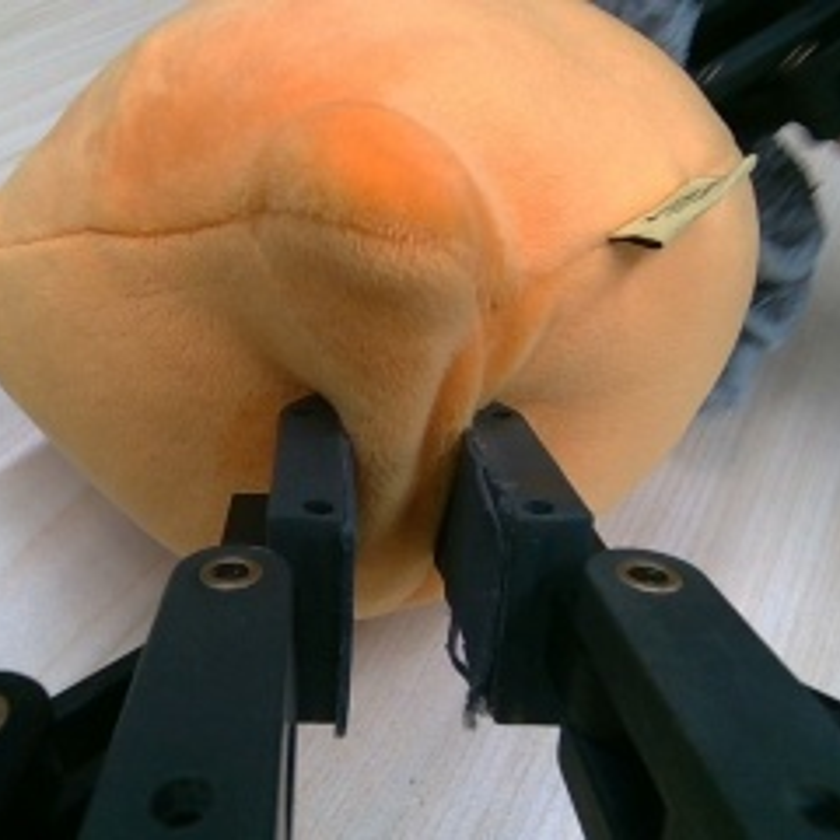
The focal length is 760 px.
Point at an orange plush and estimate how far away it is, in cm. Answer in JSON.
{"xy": [316, 204], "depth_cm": 8.3}
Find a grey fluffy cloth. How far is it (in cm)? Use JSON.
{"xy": [778, 302], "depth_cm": 19.2}
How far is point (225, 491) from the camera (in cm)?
11.1
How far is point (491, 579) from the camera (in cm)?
8.0
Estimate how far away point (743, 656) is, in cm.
6.0
